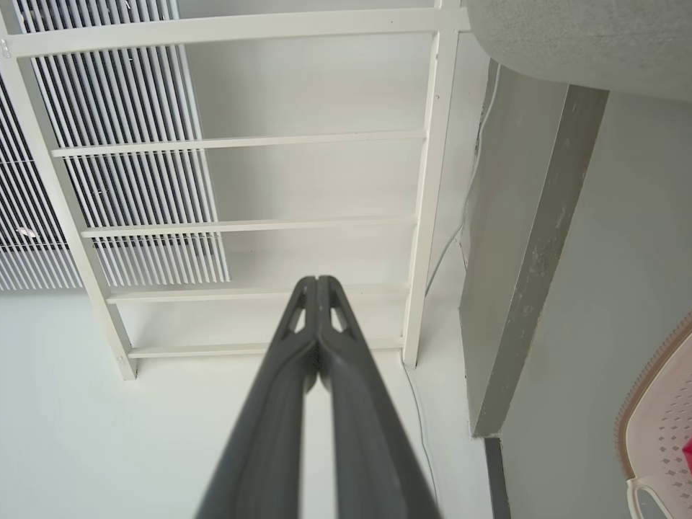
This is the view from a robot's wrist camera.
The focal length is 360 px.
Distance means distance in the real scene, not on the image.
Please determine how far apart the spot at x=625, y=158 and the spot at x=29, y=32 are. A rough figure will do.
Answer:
111 cm.
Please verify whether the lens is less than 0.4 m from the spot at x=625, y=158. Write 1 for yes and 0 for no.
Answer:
0
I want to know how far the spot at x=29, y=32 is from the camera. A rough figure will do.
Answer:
61 cm.
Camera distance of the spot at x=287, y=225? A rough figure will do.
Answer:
82 cm.
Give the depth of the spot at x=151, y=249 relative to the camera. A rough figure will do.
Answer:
88 cm.
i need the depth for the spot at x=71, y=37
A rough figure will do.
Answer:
61 cm.
